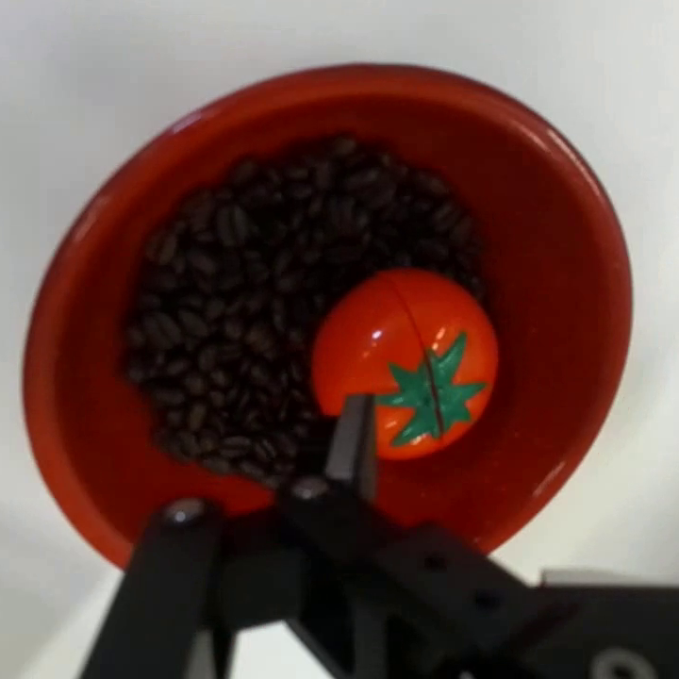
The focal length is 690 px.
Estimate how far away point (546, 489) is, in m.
0.221
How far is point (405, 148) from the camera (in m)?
0.198
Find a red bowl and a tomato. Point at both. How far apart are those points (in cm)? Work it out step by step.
Red bowl: at (564, 302), depth ≈ 21.1 cm
Tomato: at (405, 362), depth ≈ 20.3 cm
Difference across the image ≈ 5.2 cm
Depth difference = 21.1 - 20.3 = 0.8 cm
Distance = √(difference across the image² + depth difference²) = √(5.2² + 0.8²) = 5.3 cm
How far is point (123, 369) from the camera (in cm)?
19.8
